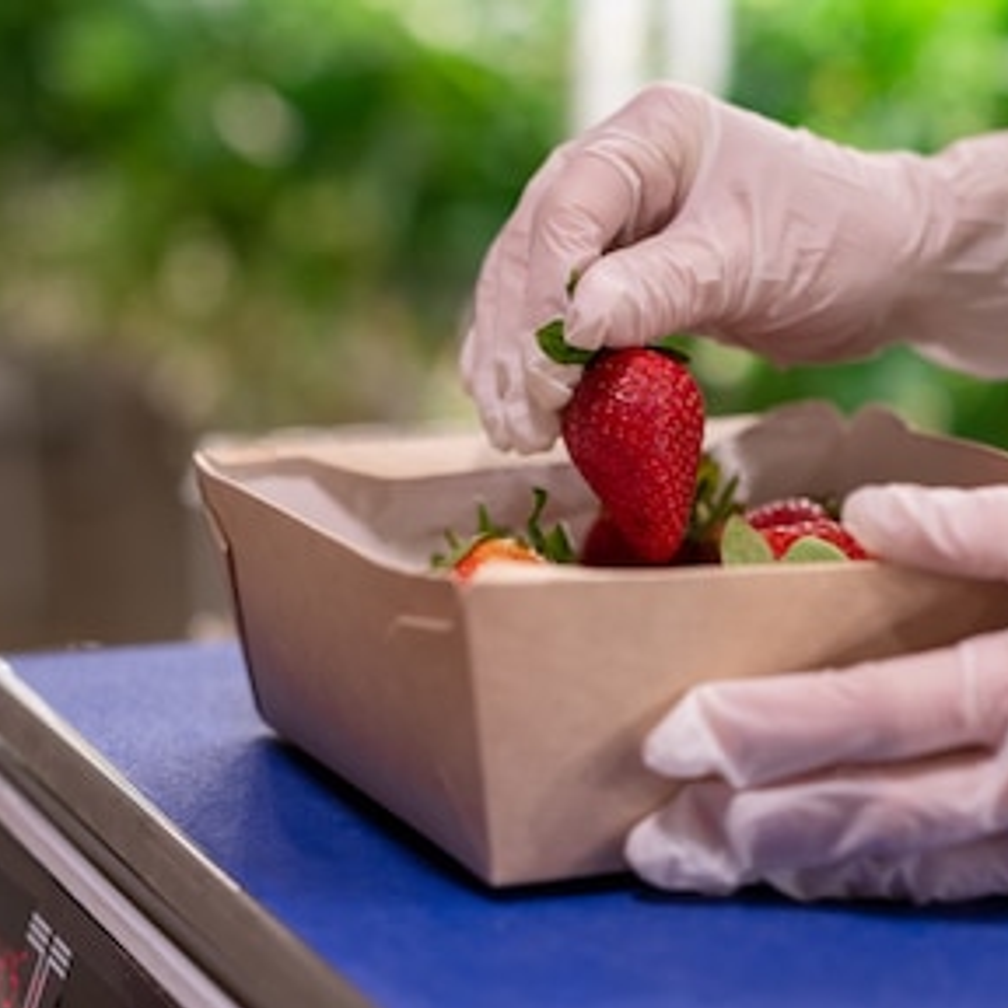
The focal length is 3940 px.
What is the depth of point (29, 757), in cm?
84.9
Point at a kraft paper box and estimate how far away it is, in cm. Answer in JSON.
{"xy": [544, 645], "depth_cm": 71.7}
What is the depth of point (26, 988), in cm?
80.1
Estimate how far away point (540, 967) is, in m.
0.702
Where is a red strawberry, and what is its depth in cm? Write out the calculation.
Location: (635, 442)
Opposite edges: (610, 351), (670, 561)
Span in the image = sqrt((670 - 610)**2 + (561 - 351)**2) = 218 px
True span ~ 4.5 cm
Depth = focal length * true span / span in the image = 3940 * 4.5 / 218 = 81.3 cm
